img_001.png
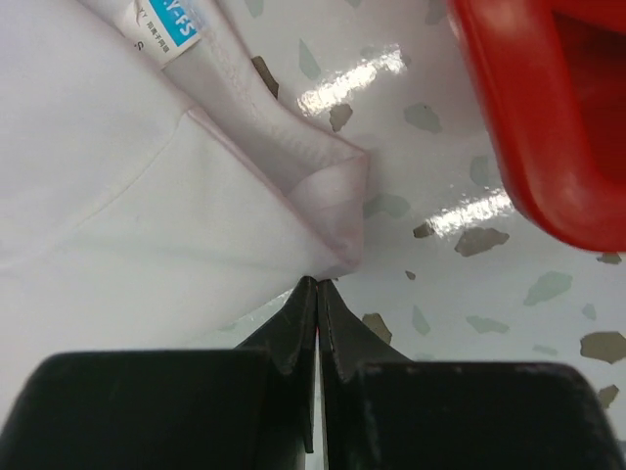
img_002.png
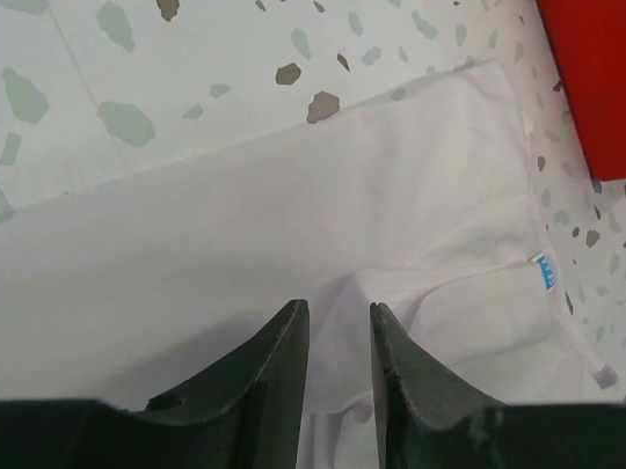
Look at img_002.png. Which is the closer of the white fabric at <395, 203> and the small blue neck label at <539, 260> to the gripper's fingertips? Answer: the white fabric
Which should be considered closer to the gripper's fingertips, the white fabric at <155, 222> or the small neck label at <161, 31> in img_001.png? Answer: the white fabric
